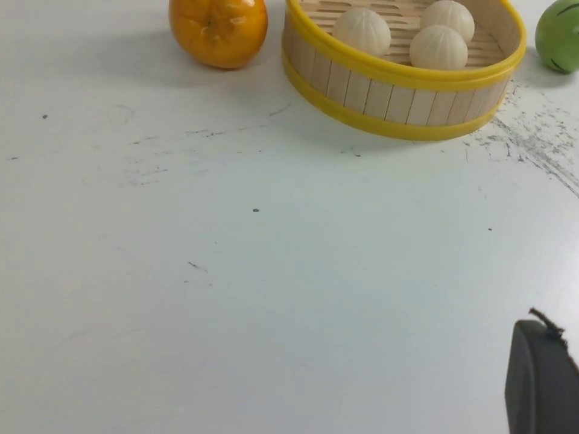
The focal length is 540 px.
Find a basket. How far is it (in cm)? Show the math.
Position in the image: (401, 101)
Edges: (284, 70), (514, 70)
Span in pixels = 514 - 284 = 230 px
True span ~ 20.1 cm
Depth = focal length * true span / span in pixels = 540 * 20.1 / 230 = 47.2 cm
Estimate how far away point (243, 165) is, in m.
0.416
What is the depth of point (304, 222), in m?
0.389
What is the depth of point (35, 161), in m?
0.381
